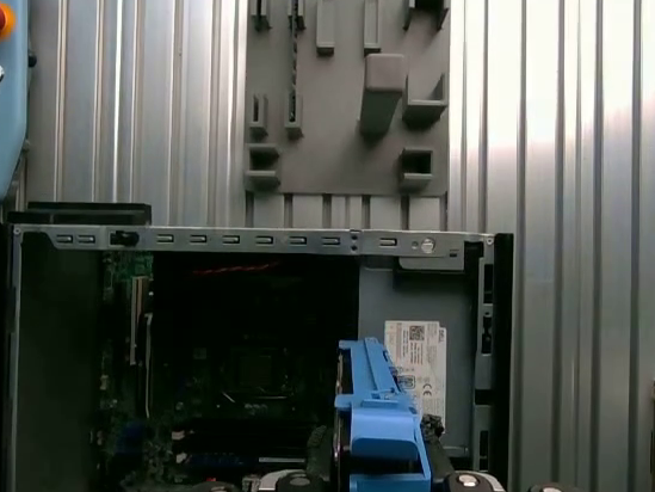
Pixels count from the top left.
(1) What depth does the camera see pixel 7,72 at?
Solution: 18.1 inches
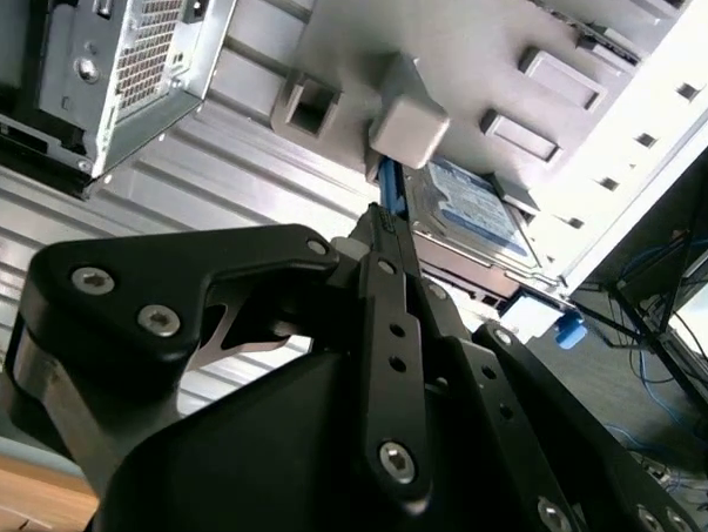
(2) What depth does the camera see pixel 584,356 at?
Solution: 59.1 inches
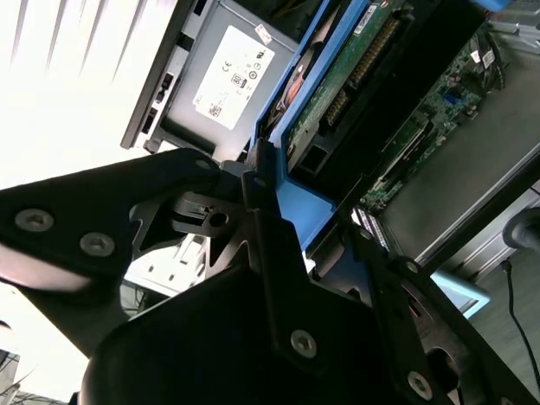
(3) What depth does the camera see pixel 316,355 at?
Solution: 2.5 inches
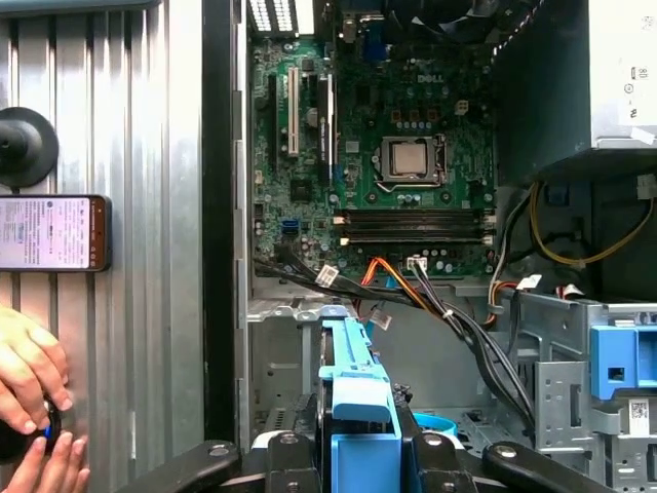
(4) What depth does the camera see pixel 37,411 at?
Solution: 14.9 inches
